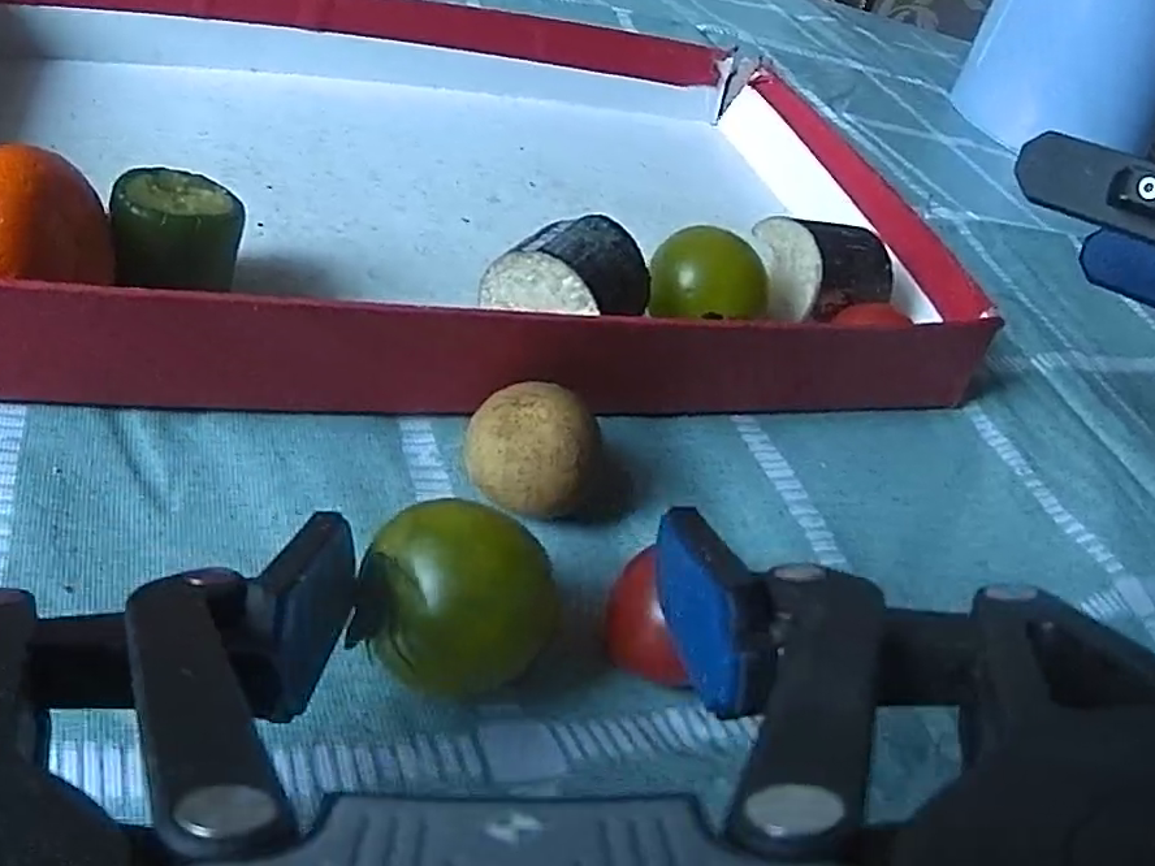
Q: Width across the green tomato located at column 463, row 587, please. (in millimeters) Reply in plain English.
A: For the green tomato located at column 463, row 587, the width is 28 mm.
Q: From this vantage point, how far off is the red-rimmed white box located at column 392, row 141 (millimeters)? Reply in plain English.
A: Relative to the camera, the red-rimmed white box located at column 392, row 141 sits at a depth of 315 mm.
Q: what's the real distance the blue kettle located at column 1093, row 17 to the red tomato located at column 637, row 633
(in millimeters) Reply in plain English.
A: The segment joining the blue kettle located at column 1093, row 17 and the red tomato located at column 637, row 633 has a length of 526 mm.
